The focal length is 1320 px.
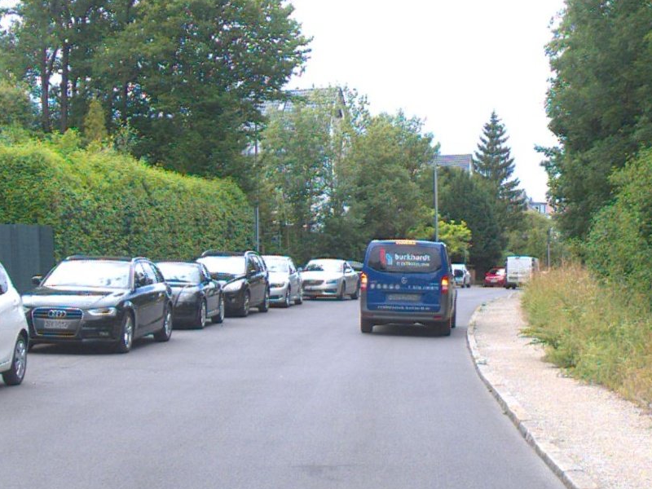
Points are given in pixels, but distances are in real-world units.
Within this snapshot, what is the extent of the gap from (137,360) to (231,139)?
96.8 feet

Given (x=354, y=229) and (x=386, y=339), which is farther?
(x=354, y=229)

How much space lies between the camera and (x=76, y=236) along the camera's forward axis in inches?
1153

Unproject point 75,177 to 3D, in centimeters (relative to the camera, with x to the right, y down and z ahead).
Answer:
(-571, -145, 3012)

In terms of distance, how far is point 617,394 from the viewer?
14444 mm

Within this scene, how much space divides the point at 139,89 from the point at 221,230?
957 cm

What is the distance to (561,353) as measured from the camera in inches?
725

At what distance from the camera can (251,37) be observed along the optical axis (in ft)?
165

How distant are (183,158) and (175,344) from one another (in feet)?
83.9

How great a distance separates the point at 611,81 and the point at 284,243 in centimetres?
3768

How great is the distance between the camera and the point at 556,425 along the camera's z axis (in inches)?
464

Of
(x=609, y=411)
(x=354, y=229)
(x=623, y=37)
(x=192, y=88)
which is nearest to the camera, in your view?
(x=609, y=411)

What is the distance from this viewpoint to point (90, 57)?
5413cm

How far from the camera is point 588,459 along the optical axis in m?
9.78

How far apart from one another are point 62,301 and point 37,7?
3139 cm

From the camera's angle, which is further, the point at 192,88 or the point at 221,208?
the point at 192,88

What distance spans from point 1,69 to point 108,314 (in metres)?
31.3

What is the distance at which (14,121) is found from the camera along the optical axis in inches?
1616

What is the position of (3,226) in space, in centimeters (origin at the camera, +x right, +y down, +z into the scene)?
(-694, -37, 2849)

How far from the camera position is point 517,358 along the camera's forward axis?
2028 centimetres

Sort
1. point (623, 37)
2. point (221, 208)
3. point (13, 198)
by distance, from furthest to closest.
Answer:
1. point (221, 208)
2. point (623, 37)
3. point (13, 198)

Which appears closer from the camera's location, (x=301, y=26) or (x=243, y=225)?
(x=243, y=225)

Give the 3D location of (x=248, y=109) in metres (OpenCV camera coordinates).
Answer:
(-2.99, -5.00, 51.30)
